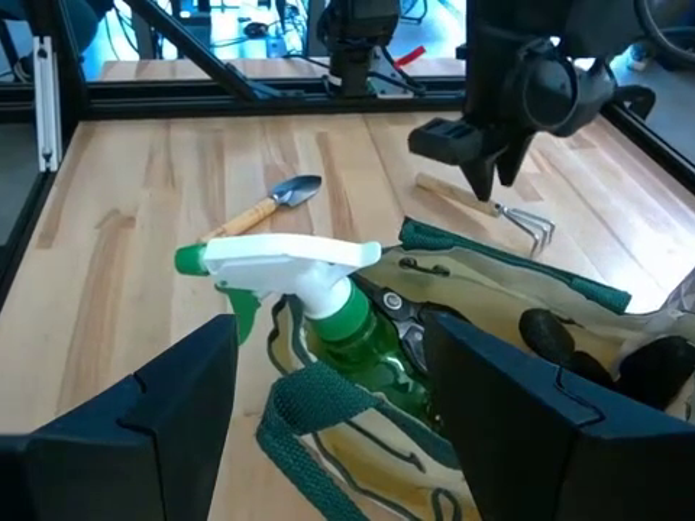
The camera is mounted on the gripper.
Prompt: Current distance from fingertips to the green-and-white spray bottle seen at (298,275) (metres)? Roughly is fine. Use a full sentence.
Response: From the end effector fingertips to the green-and-white spray bottle seen at (298,275) it is 0.10 metres.

